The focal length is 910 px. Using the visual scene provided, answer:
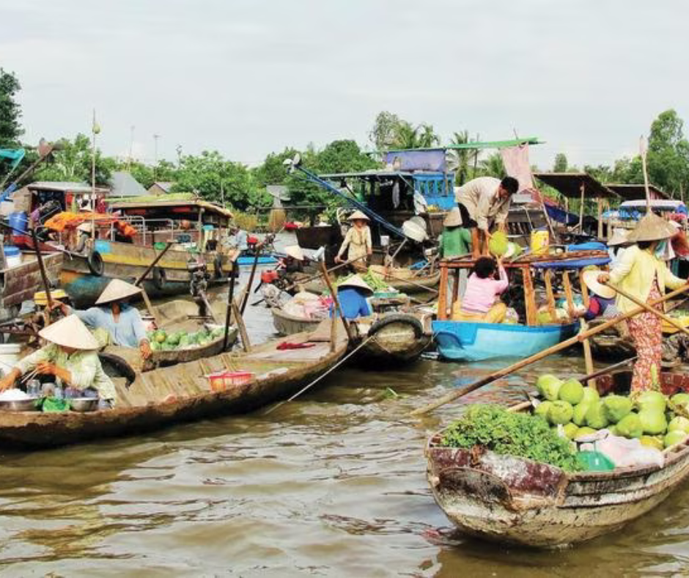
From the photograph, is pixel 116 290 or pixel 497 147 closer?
pixel 116 290

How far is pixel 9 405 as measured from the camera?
20.1 ft

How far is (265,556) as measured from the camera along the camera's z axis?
502 centimetres

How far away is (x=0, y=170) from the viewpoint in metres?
29.1

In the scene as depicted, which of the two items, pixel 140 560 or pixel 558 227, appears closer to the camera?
pixel 140 560

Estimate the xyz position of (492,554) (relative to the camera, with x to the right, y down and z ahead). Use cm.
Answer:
(78, 140, 476)

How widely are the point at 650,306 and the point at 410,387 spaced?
391 centimetres

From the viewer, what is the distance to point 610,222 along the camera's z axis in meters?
19.5

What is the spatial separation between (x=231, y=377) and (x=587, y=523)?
429 centimetres

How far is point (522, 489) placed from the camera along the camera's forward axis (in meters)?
4.33

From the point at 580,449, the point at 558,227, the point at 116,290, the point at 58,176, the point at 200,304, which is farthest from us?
the point at 58,176

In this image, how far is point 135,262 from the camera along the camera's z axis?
18297mm

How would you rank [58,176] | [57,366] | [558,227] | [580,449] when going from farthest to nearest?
[58,176] > [558,227] > [57,366] > [580,449]

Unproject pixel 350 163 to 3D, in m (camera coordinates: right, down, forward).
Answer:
(0.32, -6.38, 46.22)

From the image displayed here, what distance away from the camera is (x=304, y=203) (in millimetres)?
44781

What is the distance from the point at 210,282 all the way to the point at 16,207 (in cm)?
660

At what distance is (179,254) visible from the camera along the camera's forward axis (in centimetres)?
2027

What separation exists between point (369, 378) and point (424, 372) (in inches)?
26.9

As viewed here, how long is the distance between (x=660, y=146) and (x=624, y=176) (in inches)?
73.4

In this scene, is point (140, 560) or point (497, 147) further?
point (497, 147)

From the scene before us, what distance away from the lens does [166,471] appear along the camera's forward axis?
6.53 meters

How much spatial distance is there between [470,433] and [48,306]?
6109mm

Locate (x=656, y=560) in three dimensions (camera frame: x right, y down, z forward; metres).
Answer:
(1.69, 1.47, 4.91)
